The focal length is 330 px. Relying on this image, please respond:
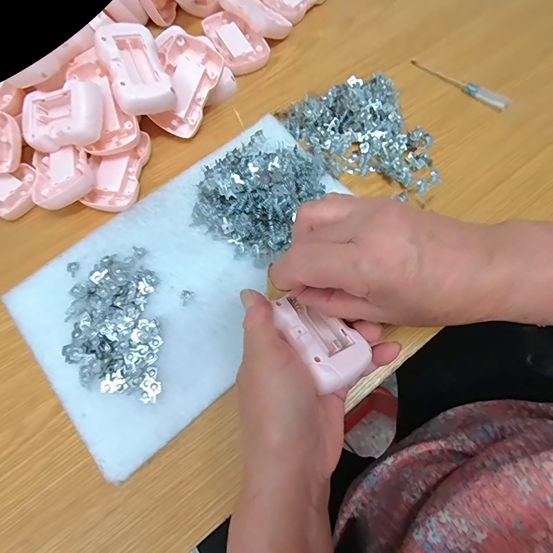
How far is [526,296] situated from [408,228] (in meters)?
0.09

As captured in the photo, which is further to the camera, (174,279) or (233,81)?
(233,81)

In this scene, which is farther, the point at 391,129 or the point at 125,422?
the point at 391,129

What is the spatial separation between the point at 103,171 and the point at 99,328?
155 millimetres

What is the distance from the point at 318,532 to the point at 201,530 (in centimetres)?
9.4

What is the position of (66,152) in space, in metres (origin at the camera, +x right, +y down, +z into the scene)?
(-0.202, -0.119, 0.321)

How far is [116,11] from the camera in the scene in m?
0.38

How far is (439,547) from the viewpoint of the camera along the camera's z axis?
23.3cm

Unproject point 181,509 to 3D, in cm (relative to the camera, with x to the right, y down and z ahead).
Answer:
(-6.9, 16.9, 24.2)

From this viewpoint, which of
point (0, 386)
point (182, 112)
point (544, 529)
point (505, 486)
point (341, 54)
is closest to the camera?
point (544, 529)

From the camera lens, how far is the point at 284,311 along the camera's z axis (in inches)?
9.32

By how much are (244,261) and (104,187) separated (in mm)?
153

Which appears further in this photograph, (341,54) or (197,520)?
(341,54)

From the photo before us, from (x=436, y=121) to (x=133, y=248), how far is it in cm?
35.0

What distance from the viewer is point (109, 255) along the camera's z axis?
300mm

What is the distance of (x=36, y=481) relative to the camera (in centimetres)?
24.8

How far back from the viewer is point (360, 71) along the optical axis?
1.294ft

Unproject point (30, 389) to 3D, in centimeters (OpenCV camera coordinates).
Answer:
(-20.2, 9.3, 27.5)

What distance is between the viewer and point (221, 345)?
274 millimetres

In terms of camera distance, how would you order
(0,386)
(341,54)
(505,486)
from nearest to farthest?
(505,486), (0,386), (341,54)

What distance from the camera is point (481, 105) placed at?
1.254 ft

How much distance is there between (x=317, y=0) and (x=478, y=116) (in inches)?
9.77

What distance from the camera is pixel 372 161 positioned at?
34.7 cm
